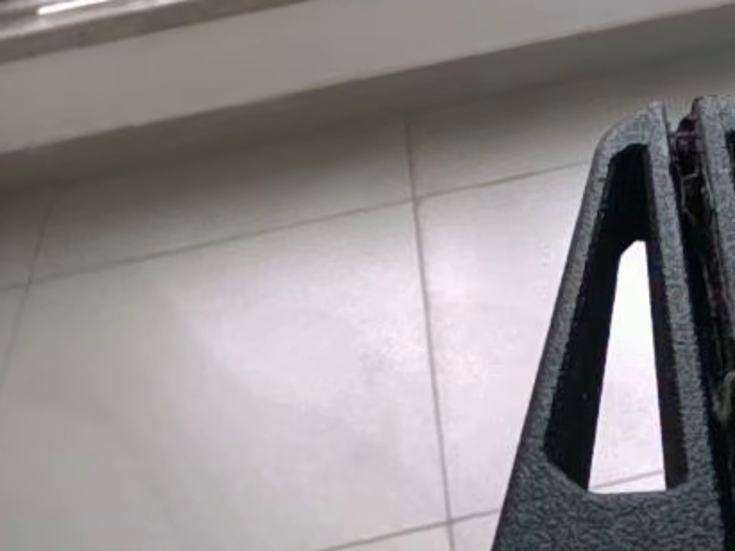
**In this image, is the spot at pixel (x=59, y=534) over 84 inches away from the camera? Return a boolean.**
false

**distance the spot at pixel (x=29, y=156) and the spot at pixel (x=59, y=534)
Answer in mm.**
Between the spot at pixel (x=29, y=156) and the spot at pixel (x=59, y=534), the distance is 864 millimetres.

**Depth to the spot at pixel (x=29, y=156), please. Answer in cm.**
Along the camera's viewing axis, the spot at pixel (x=29, y=156) is 224.1 centimetres out.

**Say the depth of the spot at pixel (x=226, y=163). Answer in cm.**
Along the camera's viewing axis, the spot at pixel (x=226, y=163) is 214.8 centimetres out.

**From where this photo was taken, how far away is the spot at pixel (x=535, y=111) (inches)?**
The distance between the lens and the spot at pixel (x=535, y=111) is 82.4 inches.

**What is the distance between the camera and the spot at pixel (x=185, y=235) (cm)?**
The spot at pixel (x=185, y=235) sits 203.0 centimetres from the camera.

